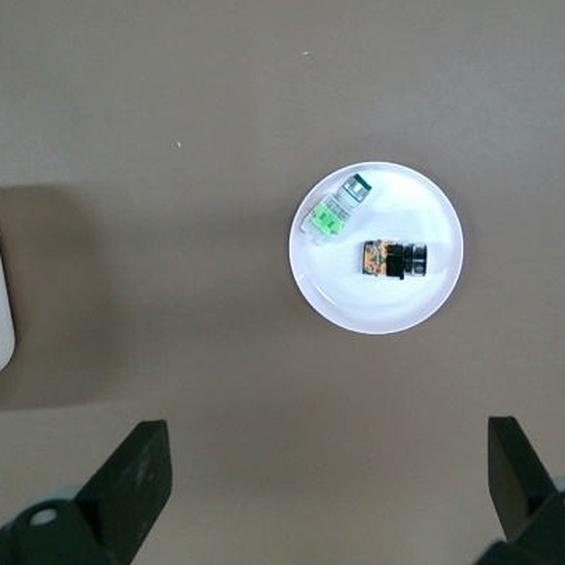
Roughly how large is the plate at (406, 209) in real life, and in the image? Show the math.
True span: about 18.5 cm
Opposite edges: (290, 248), (462, 248)
Span in pixels = 462 - 290 = 172 px
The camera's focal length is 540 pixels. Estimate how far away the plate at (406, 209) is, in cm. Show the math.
Distance = focal length * true span / span in pixels = 540 * 18.5 / 172 = 58.1 cm
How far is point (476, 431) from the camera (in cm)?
61.4
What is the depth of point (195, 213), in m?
0.597
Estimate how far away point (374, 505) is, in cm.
63.0
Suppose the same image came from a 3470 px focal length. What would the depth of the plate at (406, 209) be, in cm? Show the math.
Distance = focal length * true span / span in pixels = 3470 * 18.5 / 172 = 373.2 cm
